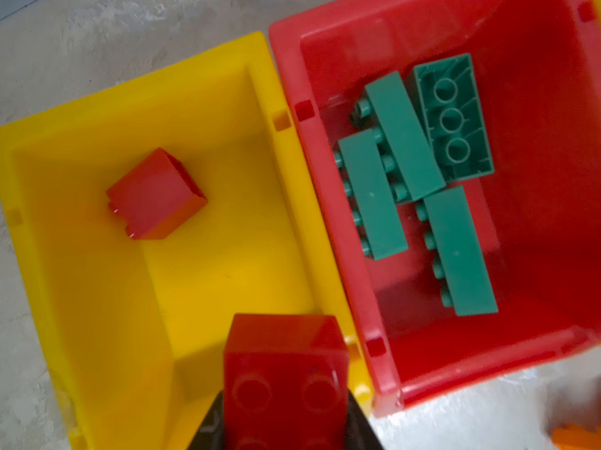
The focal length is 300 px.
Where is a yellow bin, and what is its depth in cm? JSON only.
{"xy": [135, 306], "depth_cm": 16.9}
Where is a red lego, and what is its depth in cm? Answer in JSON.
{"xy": [285, 352], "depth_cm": 7.1}
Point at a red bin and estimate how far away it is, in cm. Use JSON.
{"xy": [584, 271], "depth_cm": 13.5}
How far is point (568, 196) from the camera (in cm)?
13.3
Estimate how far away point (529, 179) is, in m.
0.15
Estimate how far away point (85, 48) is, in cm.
19.7
